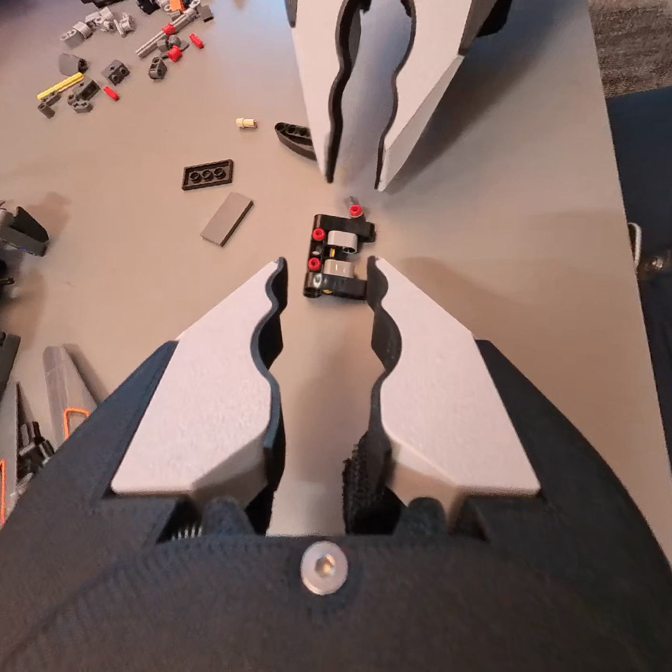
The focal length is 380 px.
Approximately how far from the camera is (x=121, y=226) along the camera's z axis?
0.229 m

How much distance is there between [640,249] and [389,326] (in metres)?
0.205

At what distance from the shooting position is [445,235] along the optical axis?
0.186 meters

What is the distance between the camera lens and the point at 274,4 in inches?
10.19

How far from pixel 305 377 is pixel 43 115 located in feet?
0.982

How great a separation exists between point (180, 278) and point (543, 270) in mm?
184

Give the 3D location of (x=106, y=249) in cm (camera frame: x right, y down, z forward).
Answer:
(-14.0, -5.4, 22.6)

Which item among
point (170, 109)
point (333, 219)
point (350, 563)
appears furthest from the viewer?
point (170, 109)

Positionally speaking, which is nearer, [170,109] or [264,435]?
[264,435]

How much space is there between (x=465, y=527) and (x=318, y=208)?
175 millimetres

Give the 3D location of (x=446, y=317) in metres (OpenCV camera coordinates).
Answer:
(0.029, -0.006, 0.102)

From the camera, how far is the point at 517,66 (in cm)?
20.4

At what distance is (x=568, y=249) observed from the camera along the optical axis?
17.3cm

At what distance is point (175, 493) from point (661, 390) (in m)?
0.235

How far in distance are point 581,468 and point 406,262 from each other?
13.2 centimetres

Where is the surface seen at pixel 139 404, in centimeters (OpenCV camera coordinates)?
(-4.0, 1.3, 7.8)

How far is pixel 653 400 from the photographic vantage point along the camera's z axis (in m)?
0.152

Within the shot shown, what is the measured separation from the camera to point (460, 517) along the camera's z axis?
0.219 ft

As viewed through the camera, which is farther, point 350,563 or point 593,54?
point 593,54

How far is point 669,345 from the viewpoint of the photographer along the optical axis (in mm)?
204

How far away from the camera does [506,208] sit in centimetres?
18.3

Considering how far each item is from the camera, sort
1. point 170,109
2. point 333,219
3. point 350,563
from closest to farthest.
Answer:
1. point 350,563
2. point 333,219
3. point 170,109
